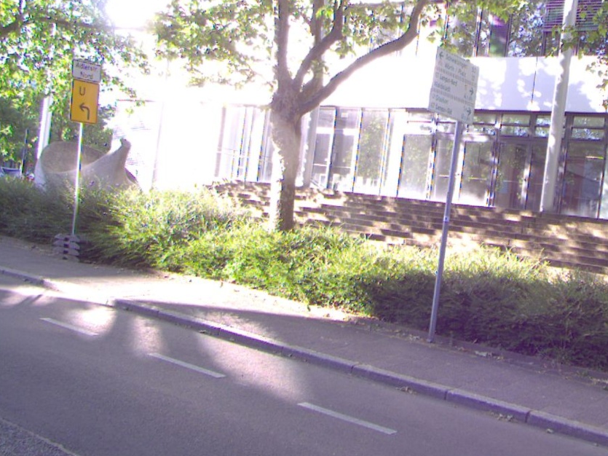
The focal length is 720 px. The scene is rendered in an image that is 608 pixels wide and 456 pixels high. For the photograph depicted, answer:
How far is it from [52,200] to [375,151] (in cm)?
2292

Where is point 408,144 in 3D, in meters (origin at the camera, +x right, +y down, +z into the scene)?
(3.85, -2.92, 25.91)

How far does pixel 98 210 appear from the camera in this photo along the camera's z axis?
14645 mm

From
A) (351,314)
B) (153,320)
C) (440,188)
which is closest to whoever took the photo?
(153,320)

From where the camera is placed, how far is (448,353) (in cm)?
858

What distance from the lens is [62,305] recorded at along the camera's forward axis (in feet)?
33.0

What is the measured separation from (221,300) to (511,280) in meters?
4.23

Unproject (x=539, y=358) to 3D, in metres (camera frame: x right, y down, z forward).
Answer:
(2.85, 1.52, 8.39)

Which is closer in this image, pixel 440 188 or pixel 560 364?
pixel 560 364

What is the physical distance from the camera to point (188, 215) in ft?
44.2

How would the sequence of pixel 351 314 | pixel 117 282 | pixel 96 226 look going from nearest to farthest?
pixel 351 314, pixel 117 282, pixel 96 226

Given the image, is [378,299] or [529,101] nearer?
[378,299]

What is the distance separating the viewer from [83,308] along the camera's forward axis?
9.82 m

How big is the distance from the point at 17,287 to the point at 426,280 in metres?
5.84

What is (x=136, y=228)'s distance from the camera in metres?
13.4

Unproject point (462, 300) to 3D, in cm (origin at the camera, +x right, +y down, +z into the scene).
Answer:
(209, 92, 928)

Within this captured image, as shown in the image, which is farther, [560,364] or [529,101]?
[529,101]

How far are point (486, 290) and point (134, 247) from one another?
6634 mm

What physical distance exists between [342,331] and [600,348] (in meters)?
3.27

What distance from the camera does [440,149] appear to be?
28960 mm

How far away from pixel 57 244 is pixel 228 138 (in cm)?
1753

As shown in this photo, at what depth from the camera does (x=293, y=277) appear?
10948 millimetres

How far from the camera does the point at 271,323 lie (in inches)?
376
